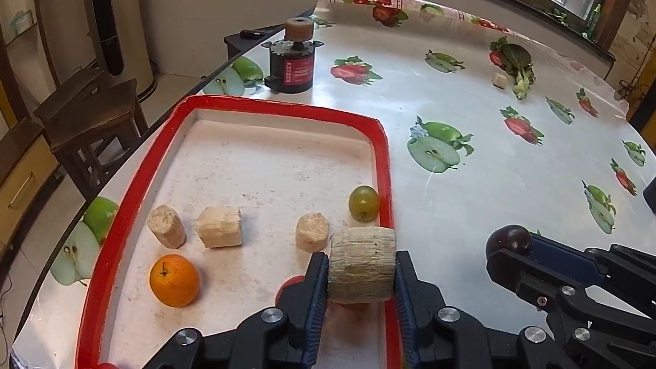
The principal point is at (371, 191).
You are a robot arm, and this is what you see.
**Question:** Relative to the camera, what is the 3D location of the beige stubby chunk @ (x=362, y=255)? Give three values in cm along the axes x right, y down, z forward.
**Answer:** 0.1, 2.8, 11.3

**Question:** Tell me the x, y and z of the cork lid as seen from the camera, in cm, with x right, y down, z forward.
**Answer:** -6.8, -17.9, 29.2

